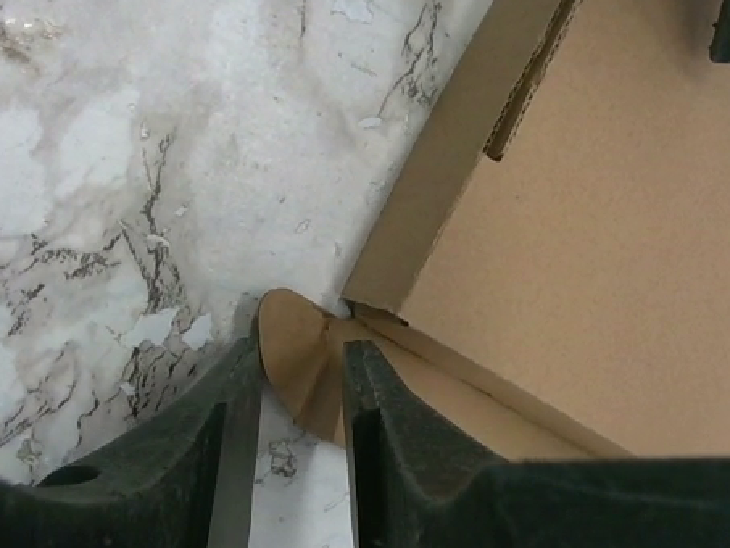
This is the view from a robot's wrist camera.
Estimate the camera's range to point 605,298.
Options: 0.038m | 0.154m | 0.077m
0.154m
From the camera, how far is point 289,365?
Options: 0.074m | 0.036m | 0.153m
0.153m
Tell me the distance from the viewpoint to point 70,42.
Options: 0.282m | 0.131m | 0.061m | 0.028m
0.131m
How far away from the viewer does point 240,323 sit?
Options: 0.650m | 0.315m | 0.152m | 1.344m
0.152m
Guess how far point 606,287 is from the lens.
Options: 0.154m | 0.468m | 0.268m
0.154m
